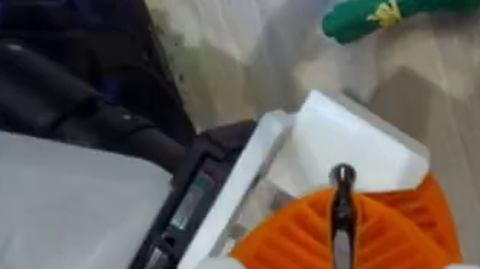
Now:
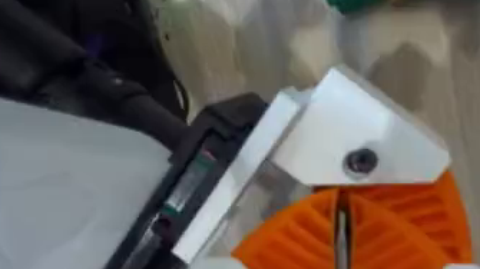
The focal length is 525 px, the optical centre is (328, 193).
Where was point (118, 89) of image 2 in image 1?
[126, 123]
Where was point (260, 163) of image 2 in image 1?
[253, 180]
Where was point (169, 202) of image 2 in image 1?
[173, 222]
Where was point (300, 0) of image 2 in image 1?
[301, 35]
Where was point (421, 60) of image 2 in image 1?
[419, 82]
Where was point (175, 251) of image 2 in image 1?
[180, 266]
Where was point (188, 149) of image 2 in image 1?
[187, 172]
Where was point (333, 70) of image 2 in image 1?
[318, 95]
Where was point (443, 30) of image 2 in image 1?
[437, 53]
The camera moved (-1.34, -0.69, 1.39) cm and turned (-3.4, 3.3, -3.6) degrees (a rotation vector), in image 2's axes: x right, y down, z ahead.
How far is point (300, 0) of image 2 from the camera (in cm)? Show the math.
Same point in image 1: (301, 35)
Lens distortion: small
With the camera's turn undone = (301, 35) rotated by (3.4, -3.3, 3.6) degrees = (281, -3)
Parallax in x = 281 - 300 = -19 px
Pixels from centre = 281 - 328 = -47 px
Depth = (focal length * move right - pixels from centre * move ahead) / parallax = (525 * (-1.34) - (-47) * 1.39) / (-19) = (-703.5 - (-65.33)) / (-19) = -638.17 / (-19) = 33.6 cm
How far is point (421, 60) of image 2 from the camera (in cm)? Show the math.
Same point in image 1: (419, 82)
Lens distortion: small
With the camera's turn undone = (419, 82) rotated by (3.4, -3.3, 3.6) degrees = (397, 55)
Parallax in x = 397 - 421 = -24 px
Pixels from centre = 397 - 328 = 69 px
Depth = (focal length * move right - pixels from centre * move ahead) / parallax = (525 * (-1.34) - 69 * 1.39) / (-24) = (-703.5 - 95.91) / (-24) = -799.41 / (-24) = 33.3 cm
